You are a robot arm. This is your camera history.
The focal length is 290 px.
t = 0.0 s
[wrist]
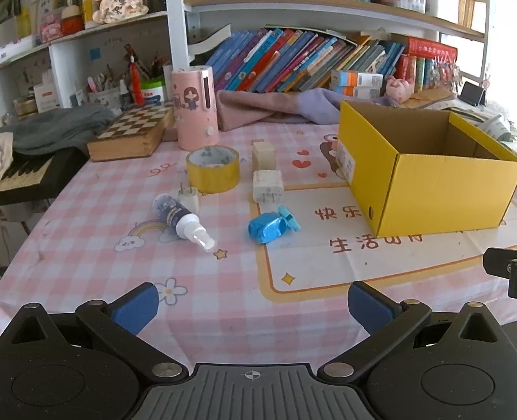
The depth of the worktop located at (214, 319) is 0.27 meters.
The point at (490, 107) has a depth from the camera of 0.68 meters.
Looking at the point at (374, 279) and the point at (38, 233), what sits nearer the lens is the point at (374, 279).
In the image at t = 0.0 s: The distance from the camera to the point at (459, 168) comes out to 0.29 meters.
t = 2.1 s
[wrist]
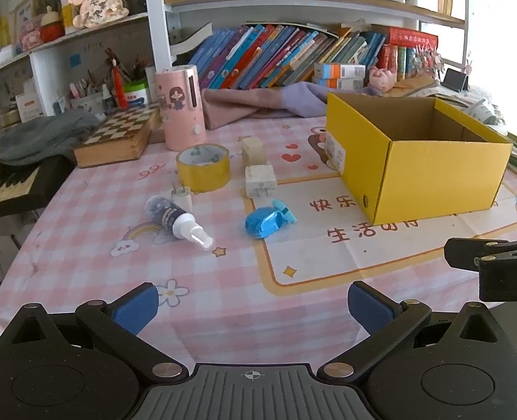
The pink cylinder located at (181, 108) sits 0.52 meters from the camera.
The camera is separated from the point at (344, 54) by 0.77 meters.
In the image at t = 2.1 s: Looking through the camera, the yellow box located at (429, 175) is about 0.32 meters away.
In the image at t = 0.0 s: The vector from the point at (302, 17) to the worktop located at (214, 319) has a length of 0.96 meters.
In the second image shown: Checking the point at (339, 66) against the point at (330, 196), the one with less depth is the point at (330, 196).
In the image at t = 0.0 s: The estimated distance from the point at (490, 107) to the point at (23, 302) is 1.21 meters.
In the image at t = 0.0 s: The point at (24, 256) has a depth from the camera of 0.33 meters.
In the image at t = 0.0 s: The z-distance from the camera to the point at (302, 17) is 0.83 meters.
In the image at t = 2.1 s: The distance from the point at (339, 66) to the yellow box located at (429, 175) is 0.55 meters.
